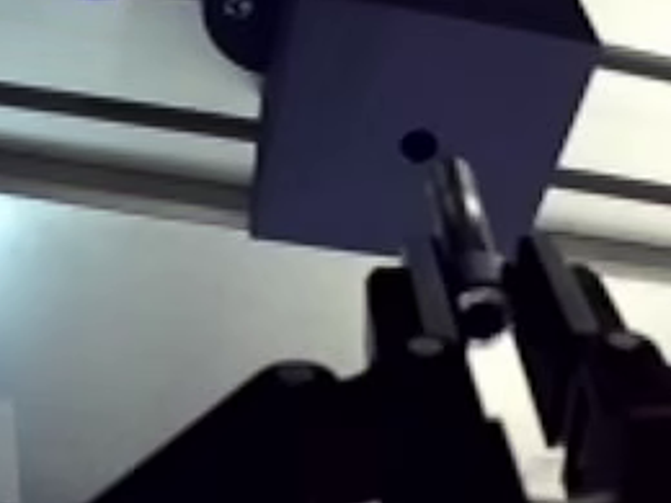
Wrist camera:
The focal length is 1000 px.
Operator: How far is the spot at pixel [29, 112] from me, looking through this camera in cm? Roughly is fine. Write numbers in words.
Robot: thirty-two centimetres
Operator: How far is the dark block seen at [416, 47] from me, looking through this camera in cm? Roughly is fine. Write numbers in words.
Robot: twenty-three centimetres
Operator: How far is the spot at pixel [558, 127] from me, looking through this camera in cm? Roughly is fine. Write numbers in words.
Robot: twenty-four centimetres
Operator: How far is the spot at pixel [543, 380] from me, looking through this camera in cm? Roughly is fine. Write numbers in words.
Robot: sixteen centimetres
